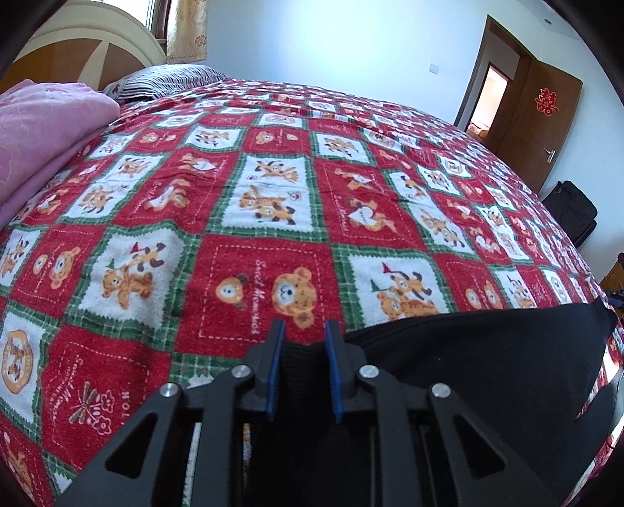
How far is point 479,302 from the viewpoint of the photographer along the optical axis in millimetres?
167

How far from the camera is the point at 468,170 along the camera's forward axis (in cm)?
43.5

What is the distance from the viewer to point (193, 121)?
0.336 meters

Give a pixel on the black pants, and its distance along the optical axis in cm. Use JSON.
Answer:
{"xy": [488, 363], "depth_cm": 11.6}

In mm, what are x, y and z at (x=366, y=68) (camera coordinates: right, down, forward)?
(532, -1687, 1466)

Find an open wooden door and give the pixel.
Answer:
(546, 117)

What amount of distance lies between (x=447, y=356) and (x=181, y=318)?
15.5 centimetres

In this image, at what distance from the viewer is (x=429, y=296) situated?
0.160 meters

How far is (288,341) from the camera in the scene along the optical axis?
0.105 metres

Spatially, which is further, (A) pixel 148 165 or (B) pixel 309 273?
(A) pixel 148 165

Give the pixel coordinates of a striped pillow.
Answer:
[172,78]

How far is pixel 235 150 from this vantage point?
27.0 centimetres

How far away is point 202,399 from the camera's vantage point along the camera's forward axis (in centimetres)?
6.2

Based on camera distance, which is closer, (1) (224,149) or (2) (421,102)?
(1) (224,149)

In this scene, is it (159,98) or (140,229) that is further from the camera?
(159,98)

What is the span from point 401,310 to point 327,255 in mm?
65

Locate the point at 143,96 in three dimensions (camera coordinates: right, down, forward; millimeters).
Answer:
(-526, -554, 493)

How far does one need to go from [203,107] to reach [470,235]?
572 mm

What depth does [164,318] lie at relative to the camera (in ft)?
0.381

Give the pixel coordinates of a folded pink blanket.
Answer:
(47, 129)

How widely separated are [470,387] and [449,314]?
53 mm
